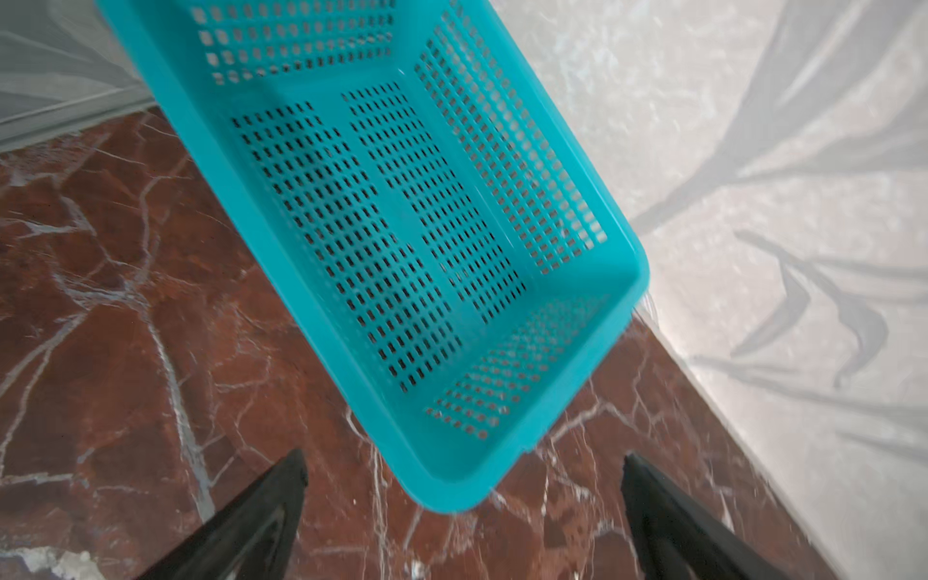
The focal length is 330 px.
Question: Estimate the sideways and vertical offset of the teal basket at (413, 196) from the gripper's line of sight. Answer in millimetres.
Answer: 44 millimetres to the left / 20 millimetres up

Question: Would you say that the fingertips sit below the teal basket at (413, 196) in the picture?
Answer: yes

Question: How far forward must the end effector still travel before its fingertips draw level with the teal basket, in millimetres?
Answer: ~263 millimetres

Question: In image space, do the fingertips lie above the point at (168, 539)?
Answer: yes

